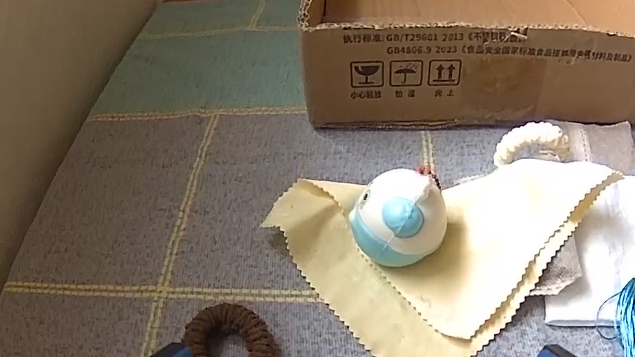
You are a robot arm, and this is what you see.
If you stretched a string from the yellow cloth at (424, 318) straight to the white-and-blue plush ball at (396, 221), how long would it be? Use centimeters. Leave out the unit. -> 5
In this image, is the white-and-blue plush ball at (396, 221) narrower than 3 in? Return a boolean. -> true
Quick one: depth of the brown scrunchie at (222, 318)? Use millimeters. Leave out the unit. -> 233
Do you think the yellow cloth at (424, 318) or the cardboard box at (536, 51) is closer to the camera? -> yellow cloth
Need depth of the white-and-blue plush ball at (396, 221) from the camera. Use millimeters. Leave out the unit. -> 231
